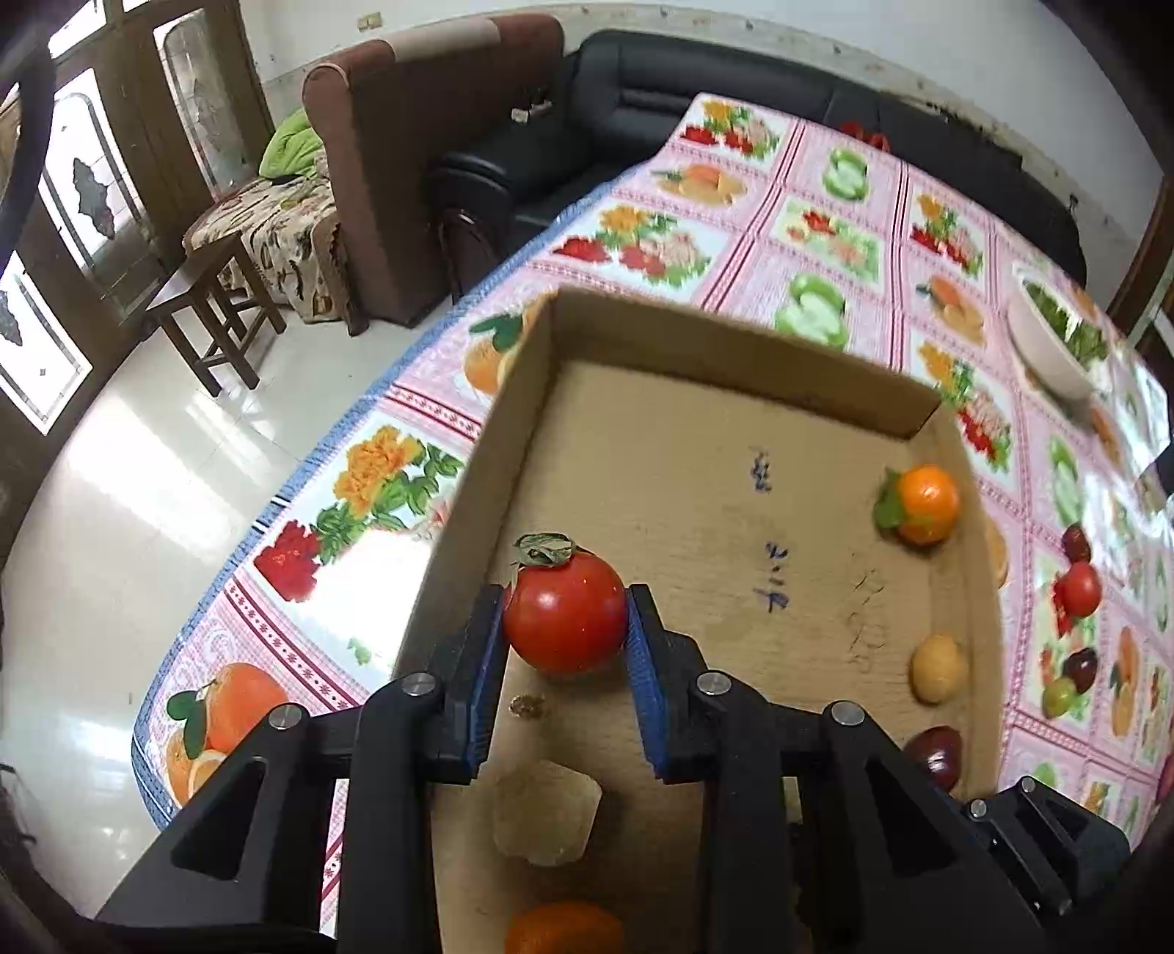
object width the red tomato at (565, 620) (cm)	2.9
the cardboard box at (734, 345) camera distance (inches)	7.2
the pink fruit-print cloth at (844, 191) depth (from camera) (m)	0.303
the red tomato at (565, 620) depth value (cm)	9.9
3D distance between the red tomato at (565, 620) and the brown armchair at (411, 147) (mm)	1292
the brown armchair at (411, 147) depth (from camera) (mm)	910
